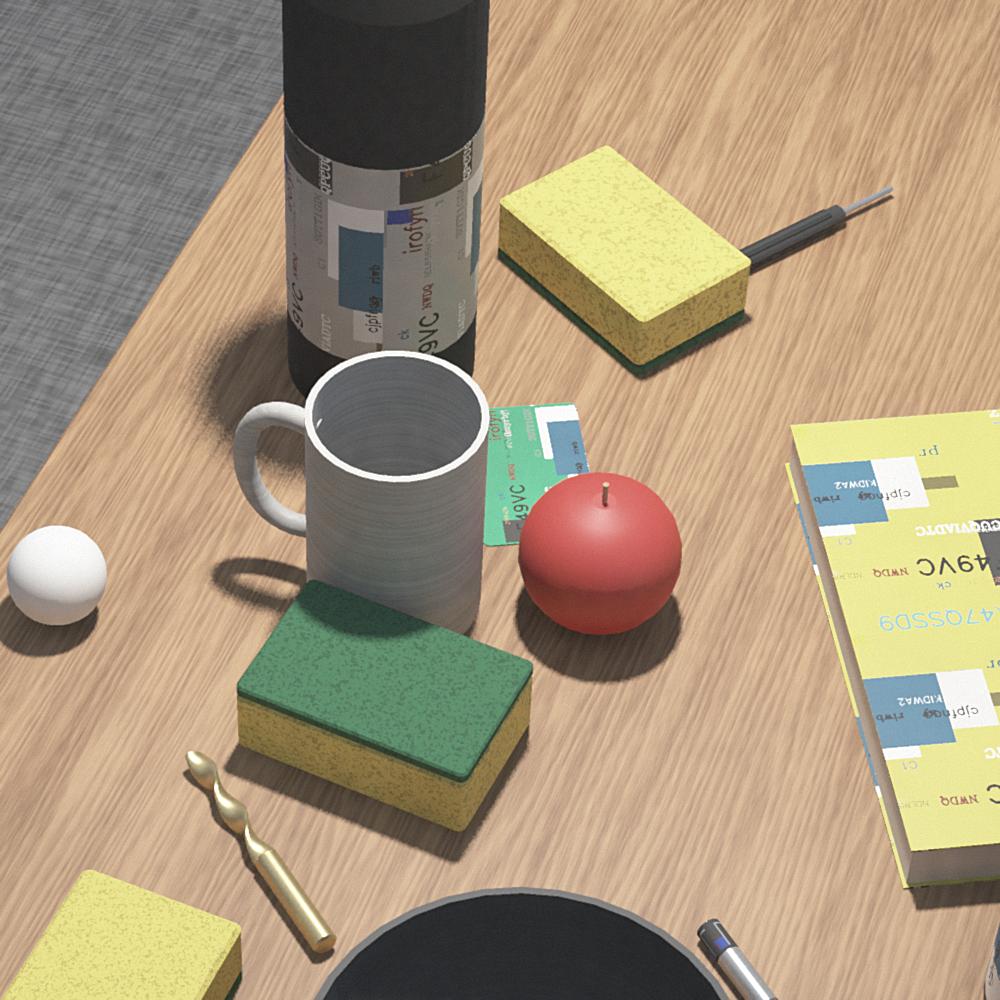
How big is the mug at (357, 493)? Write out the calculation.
Actual span ≈ 10.0 cm
Opposite edges: (353, 593), (365, 355)
Apparent span = √((365 - 353)² + (593 - 355)²) = 238 px
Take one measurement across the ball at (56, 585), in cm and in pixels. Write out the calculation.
Actual span ≈ 4.2 cm
Opposite edges: (56, 526), (56, 624)
Apparent span = 624 - 526 = 98 px
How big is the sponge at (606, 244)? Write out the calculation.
Actual span ≈ 11.4 cm
Opposite edges: (534, 182), (712, 335)
Apparent span = √((712 - 534)² + (335 - 182)²) = 235 px
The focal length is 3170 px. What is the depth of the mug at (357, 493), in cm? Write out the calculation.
Depth = focal length × actual span / apparent span = 3170 × 10.0 / 238 = 133.2 cm
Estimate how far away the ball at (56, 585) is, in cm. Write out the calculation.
Depth = focal length × actual span / apparent span = 3170 × 4.2 / 98 = 135.9 cm
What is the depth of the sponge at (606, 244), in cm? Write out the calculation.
Depth = focal length × actual span / apparent span = 3170 × 11.4 / 235 = 153.8 cm
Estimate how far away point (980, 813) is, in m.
1.289
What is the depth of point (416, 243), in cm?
138.6
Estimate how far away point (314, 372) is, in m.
1.456
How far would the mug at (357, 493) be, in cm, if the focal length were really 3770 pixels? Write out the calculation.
Depth = focal length × actual span / apparent span = 3770 × 10.0 / 238 = 158.4 cm
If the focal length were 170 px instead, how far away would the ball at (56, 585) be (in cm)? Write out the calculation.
Depth = focal length × actual span / apparent span = 170 × 4.2 / 98 = 7.3 cm
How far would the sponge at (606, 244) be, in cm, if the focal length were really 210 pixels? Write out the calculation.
Depth = focal length × actual span / apparent span = 210 × 11.4 / 235 = 10.2 cm
